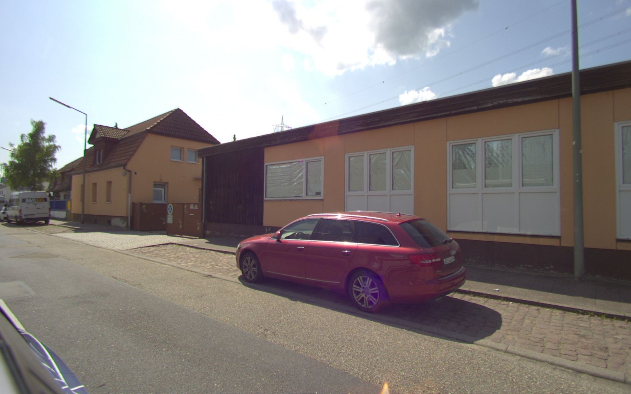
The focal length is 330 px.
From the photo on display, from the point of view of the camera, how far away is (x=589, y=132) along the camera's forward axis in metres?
6.38

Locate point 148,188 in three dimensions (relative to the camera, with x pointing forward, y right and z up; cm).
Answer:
(2173, -1075, 48)

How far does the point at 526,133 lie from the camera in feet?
23.4

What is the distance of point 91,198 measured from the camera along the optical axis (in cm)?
2514

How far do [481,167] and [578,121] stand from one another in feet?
6.30

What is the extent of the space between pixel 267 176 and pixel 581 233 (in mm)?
9311

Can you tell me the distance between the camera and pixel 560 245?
6649mm

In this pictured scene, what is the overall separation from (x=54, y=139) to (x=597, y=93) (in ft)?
188

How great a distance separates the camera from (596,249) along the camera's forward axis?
20.6 feet

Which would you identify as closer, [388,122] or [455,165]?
[455,165]

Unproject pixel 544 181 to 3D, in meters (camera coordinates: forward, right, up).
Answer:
(6.86, 4.89, 0.30)

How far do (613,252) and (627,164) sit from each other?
161 centimetres

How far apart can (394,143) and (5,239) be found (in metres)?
15.1

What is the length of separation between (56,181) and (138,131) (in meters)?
41.0

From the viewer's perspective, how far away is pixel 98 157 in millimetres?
24864

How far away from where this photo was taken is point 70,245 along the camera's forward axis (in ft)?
38.1

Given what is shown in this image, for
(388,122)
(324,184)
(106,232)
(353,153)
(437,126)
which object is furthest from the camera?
(106,232)

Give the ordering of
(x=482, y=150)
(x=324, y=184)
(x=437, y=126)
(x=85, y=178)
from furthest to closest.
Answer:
(x=85, y=178) → (x=324, y=184) → (x=437, y=126) → (x=482, y=150)

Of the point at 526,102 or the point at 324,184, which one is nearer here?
the point at 526,102

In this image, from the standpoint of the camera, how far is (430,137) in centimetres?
842

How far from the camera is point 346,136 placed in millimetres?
10137

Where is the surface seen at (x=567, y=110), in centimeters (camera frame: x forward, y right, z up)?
(662, 519, 167)
